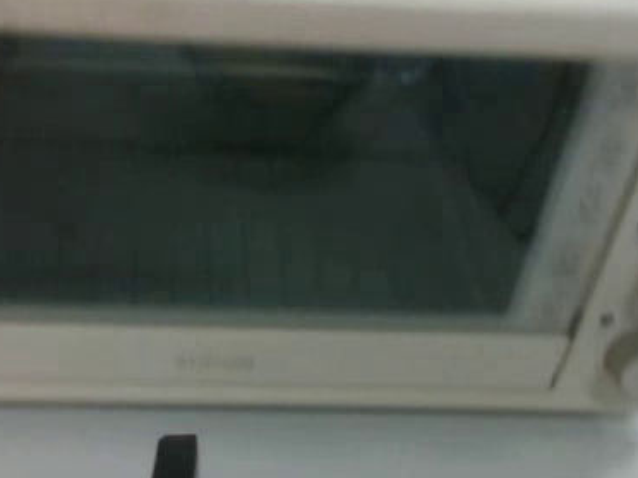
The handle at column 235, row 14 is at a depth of 39.2 centimeters.
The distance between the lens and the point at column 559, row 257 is 55.5 centimeters.
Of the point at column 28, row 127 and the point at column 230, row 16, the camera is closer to the point at column 230, row 16.
